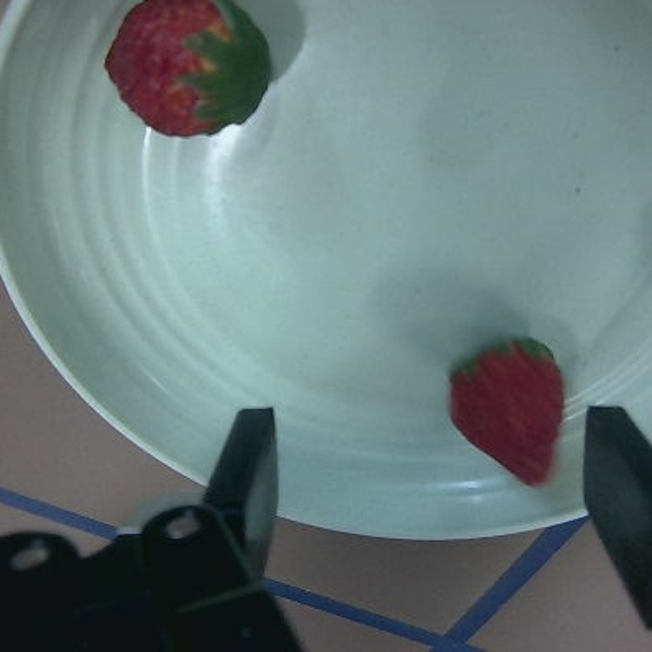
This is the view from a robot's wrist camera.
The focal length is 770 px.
<question>Tell me how far the end effector's fingertips are from the small red green-capped strawberry @ (189, 64). A rough figure will do.</question>
<answer>9 centimetres</answer>
<question>Gripper pointing at the plate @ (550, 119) with under 3.5 centimetres of offset from its axis?</question>
<answer>no</answer>
<question>Project the fingertip-to-plate vector onto the approach axis: how long is it? A rough figure will do.</question>
<answer>3 centimetres</answer>
